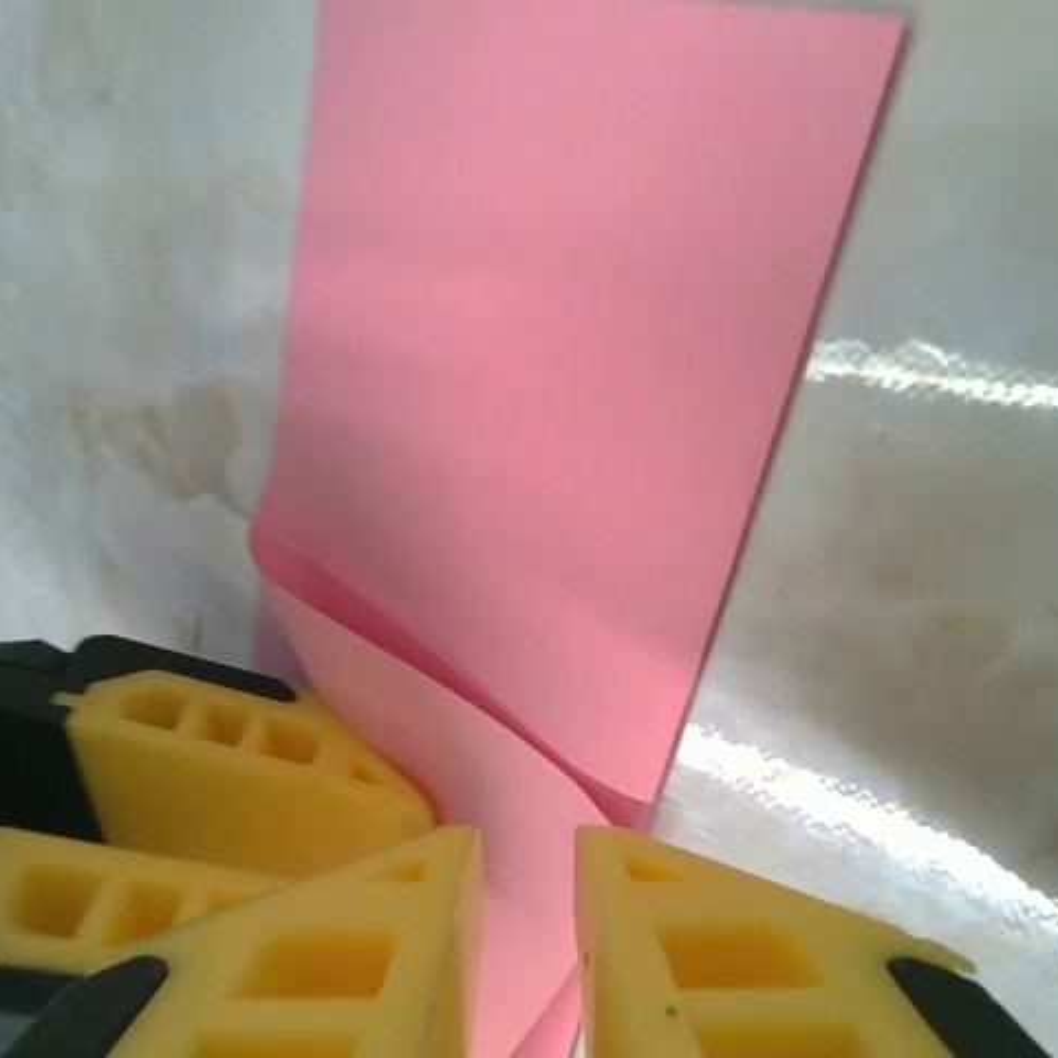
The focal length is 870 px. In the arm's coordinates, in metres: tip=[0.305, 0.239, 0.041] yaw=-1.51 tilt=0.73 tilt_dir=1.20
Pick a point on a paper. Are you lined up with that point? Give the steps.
Paper: at (571, 373)
Where the gripper would land if it went straight down: (684, 763)
Offset right in the image ≈ -0.018 m
Offset up in the image ≈ 0.052 m
Image right, in the arm's axes = (cos(yaw), sin(yaw)) = (cos(-1.51), sin(-1.51)) = (0.061, -0.998)
Image up, in the arm's axes = (-sin(yaw), cos(yaw)) = (0.998, 0.061)
Move = offset right × image right + offset up × image up = -0.018 × (0.061, -0.998) + 0.052 × (0.998, 0.061) = (0.051, 0.021) m
Target = tip + move = (0.305, 0.239) + (0.051, 0.021) = (0.356, 0.260) m
Length of the move = √(0.051² + 0.021²) = 0.055 m
Lined up (within 0.02 m)? 0.055 ≥ 0.02, so no
